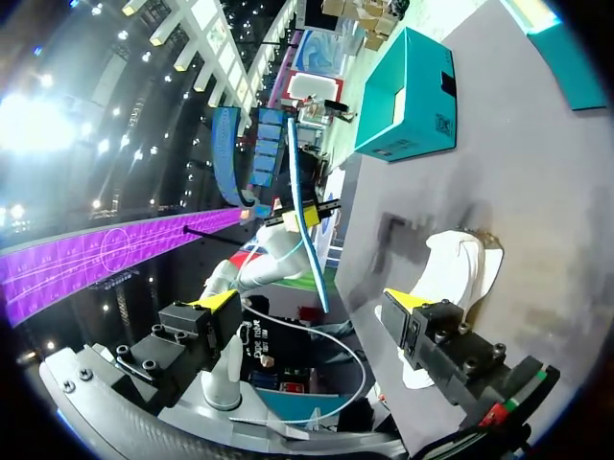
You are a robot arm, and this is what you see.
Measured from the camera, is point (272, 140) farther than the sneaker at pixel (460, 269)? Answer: Yes
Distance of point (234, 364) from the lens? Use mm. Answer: 399 millimeters
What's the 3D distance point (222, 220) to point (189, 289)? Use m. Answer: 3.235 meters
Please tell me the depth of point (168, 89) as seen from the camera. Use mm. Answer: 4258 millimeters
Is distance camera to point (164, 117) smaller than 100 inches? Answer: No
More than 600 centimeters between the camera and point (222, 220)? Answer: Yes
